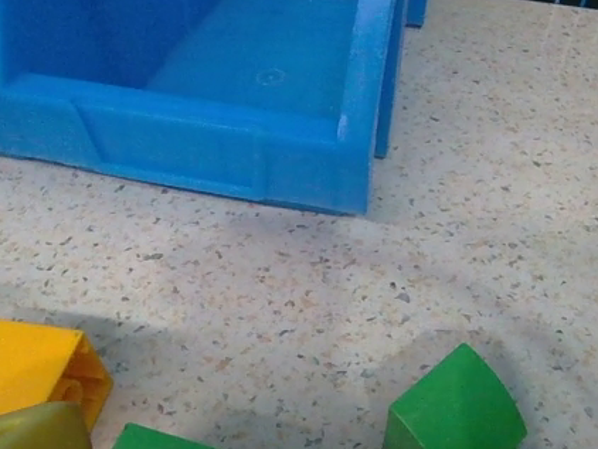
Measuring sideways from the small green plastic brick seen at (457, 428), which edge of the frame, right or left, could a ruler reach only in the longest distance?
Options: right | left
left
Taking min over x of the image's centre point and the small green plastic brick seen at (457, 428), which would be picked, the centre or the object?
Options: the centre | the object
the centre
